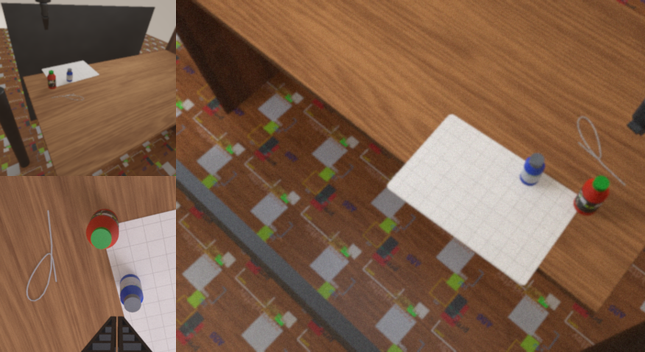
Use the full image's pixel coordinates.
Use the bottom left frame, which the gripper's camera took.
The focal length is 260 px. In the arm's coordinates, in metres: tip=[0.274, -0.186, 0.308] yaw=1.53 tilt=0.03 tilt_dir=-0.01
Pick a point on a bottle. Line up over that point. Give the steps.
Bottle: pixel (103, 229)
Going straight down, the gripper lands at: (117, 231)
Offset right in the image ~ -0.020 m
Offset up in the image ~ 0.010 m
Image right, in the arm's axes = (cos(yaw), sin(yaw)) = (cos(1.53), sin(1.53)) = (0.041, 0.999)
Image up, in the arm's axes = (-sin(yaw), cos(yaw)) = (-0.999, 0.041)
Move = offset right * image right + offset up * image up = -0.020 * (0.041, 0.999) + 0.010 * (-0.999, 0.041) = (-0.011, -0.020) m
New position = tip + move = (0.274, -0.186) + (-0.011, -0.020) = (0.263, -0.206) m
Distance to move = sqrt((-0.011)**2 + (-0.020)**2) = 0.023 m
Lined up to begin with (within 0.02 m)? 0.023 >= 0.02, so no
